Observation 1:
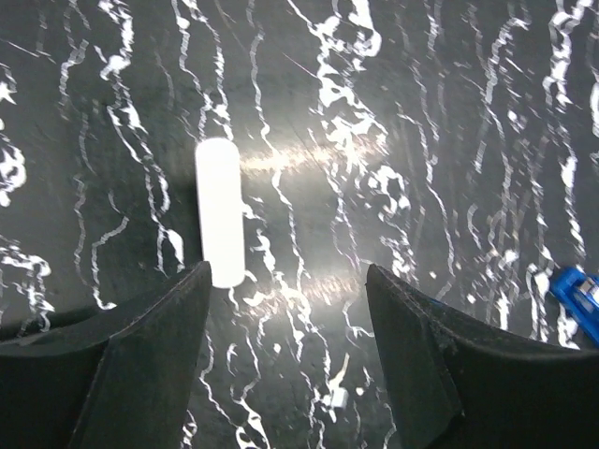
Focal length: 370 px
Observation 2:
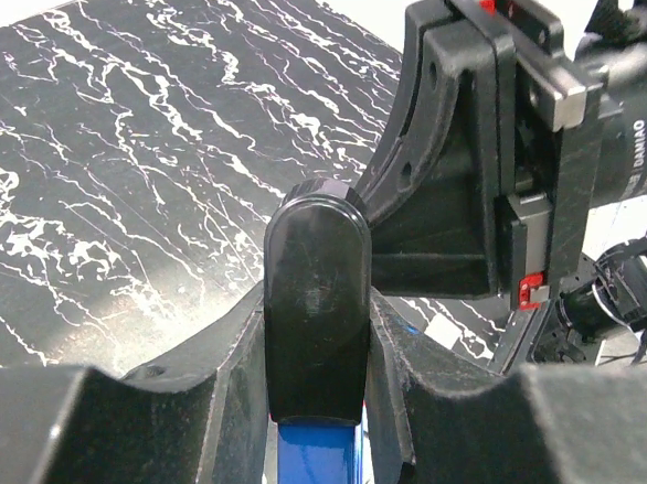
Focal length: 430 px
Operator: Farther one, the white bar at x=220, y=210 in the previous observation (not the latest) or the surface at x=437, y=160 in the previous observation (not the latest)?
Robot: It's the surface at x=437, y=160 in the previous observation (not the latest).
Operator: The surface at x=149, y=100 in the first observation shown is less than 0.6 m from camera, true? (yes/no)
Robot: yes
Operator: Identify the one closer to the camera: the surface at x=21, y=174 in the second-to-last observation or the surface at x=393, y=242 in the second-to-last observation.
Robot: It looks like the surface at x=21, y=174 in the second-to-last observation is nearer.
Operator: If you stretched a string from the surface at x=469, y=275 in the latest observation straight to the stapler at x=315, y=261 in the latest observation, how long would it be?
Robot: Roughly 0.086 m in a straight line.
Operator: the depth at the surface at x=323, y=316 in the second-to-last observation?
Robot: About 0.320 m.
